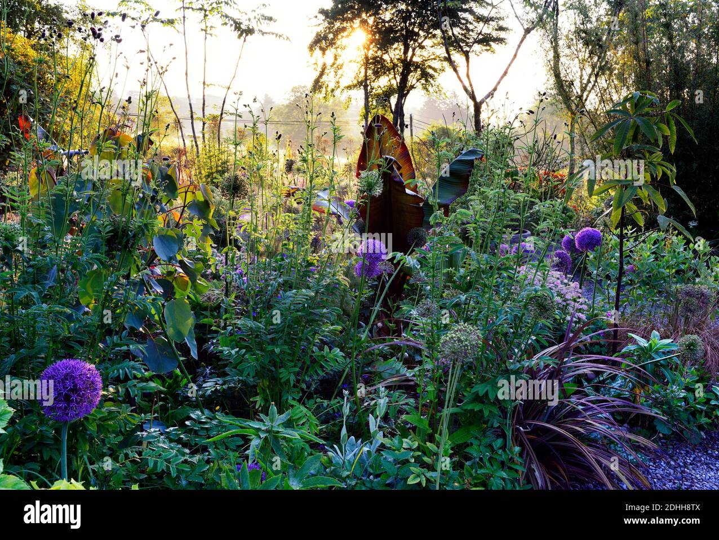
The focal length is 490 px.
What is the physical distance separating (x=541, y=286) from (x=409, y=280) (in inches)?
50.0

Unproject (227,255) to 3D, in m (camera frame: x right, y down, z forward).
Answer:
(-0.79, -0.08, 2.95)

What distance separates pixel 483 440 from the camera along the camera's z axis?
205 cm

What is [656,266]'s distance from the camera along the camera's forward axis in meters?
3.92

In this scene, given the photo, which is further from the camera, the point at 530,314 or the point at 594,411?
the point at 594,411

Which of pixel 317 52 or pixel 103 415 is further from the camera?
pixel 317 52

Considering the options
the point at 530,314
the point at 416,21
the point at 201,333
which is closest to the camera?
the point at 530,314

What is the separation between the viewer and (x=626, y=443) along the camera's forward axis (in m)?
2.43

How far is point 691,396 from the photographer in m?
2.79

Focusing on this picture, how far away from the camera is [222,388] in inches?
97.9

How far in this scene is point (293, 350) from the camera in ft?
7.75

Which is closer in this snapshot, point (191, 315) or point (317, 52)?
point (191, 315)

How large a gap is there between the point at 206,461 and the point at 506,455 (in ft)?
4.15

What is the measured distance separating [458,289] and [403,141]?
95.5 inches

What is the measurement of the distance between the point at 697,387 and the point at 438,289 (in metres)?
1.73

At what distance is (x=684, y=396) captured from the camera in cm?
277

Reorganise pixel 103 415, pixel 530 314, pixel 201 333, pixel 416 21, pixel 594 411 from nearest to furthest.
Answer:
pixel 103 415 → pixel 530 314 → pixel 594 411 → pixel 201 333 → pixel 416 21

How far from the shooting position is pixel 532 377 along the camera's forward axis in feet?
7.70

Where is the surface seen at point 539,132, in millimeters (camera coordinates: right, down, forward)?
(5380, -4091, 14718)

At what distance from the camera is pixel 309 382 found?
271cm

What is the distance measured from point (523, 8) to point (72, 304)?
16.8m

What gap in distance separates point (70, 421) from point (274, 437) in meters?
0.71
